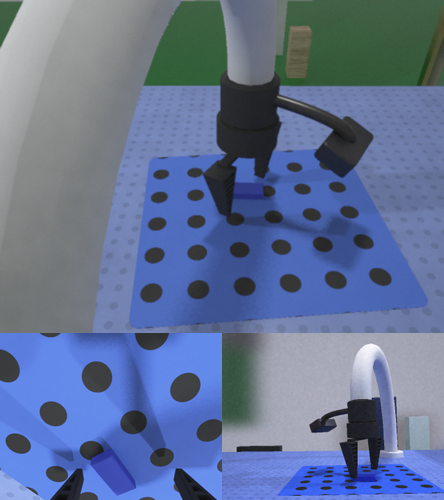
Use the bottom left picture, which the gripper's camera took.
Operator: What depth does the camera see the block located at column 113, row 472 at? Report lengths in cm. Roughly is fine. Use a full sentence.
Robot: From the lens, the block located at column 113, row 472 is about 14 centimeters away.
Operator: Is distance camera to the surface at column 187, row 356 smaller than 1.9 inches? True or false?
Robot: false
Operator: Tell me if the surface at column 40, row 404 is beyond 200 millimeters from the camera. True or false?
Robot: false
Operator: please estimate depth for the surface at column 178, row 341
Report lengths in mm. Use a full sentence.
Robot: From where the picture was taken, the surface at column 178, row 341 is about 100 millimeters away.
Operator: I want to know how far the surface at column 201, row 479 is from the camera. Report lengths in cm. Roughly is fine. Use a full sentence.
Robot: In camera coordinates, the surface at column 201, row 479 has a depth of 16 centimeters.
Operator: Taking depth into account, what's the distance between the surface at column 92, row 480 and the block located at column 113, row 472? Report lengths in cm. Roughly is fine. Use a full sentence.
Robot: The surface at column 92, row 480 and the block located at column 113, row 472 are 4 centimeters apart.
